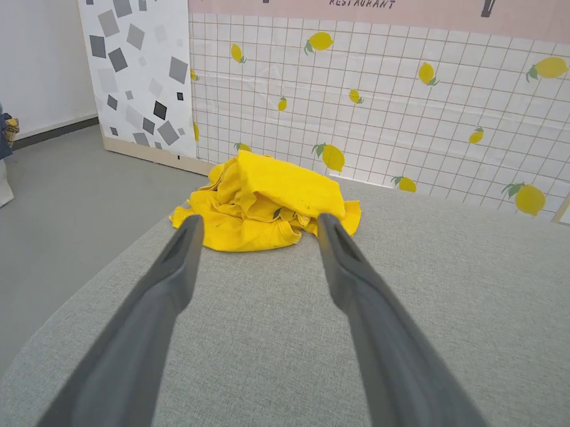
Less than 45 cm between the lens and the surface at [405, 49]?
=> No.
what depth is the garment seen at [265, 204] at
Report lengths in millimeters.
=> The depth is 349 mm.
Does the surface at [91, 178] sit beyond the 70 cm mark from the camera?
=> Yes.
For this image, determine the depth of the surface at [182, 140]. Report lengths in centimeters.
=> 118.7 cm or so.
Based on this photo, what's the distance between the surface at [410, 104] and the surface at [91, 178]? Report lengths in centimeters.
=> That's roughly 124.0 cm.
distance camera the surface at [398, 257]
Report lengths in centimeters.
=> I'd say 35.4 cm.
